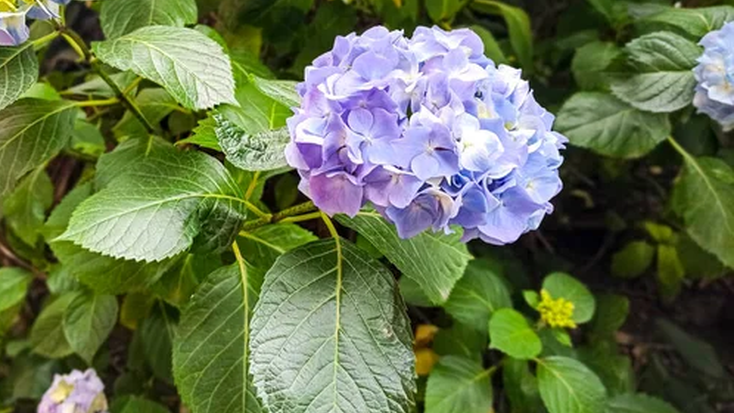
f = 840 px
Please report how much more distance separates the camera from pixel (x=168, y=177) than from the hydrangea floret at (x=425, y=136).
Options: 8.4 cm | 5.0 cm | 14.0 cm
8.4 cm
farther from camera: the plant stem at (x=102, y=73) than the green leaf at (x=159, y=208)?
Options: No | Yes
Yes
Give me the depth of pixel (x=438, y=202).
Options: 46.5 cm | 21.5 cm
46.5 cm
Depth of pixel (x=176, y=124) from the viewer?
Options: 120.5 cm | 74.9 cm
74.9 cm
From the camera, how far is pixel (x=205, y=84)?
Options: 53.6 cm | 84.7 cm | 133.8 cm
53.6 cm
